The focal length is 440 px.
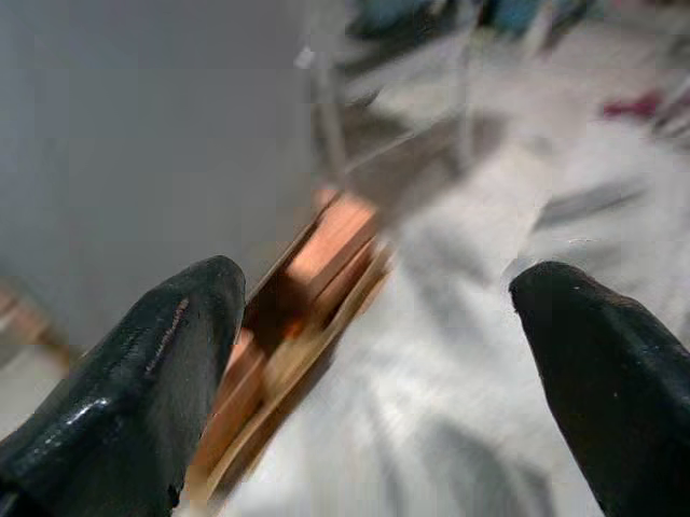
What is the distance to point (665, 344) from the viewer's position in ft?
0.213

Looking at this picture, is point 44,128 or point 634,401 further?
point 44,128

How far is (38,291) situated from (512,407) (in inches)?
30.32

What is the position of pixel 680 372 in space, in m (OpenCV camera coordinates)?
(0.047, 0.017, 0.061)

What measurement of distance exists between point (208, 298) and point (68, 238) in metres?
0.420

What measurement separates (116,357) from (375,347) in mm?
866

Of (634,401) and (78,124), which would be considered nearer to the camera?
(634,401)

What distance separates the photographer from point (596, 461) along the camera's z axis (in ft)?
0.245

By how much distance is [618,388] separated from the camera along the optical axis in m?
0.068

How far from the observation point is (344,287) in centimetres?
89.6

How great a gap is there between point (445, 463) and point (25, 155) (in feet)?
2.461

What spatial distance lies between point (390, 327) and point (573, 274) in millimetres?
858

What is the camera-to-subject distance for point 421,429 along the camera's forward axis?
0.803m

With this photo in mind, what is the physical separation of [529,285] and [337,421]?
0.784 m

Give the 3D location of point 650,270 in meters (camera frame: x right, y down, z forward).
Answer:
(0.691, 0.041, 0.982)

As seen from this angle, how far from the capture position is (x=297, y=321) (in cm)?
92.2

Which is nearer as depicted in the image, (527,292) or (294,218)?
(527,292)

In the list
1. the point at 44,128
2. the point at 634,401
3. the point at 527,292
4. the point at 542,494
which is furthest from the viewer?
the point at 542,494

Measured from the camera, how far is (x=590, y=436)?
0.249 ft

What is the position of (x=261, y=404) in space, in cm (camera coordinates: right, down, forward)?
(-15.4, 28.5, 82.3)

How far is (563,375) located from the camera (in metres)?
0.084

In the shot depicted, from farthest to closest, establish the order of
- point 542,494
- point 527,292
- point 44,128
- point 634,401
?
point 542,494, point 44,128, point 527,292, point 634,401

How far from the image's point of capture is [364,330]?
36.55 inches
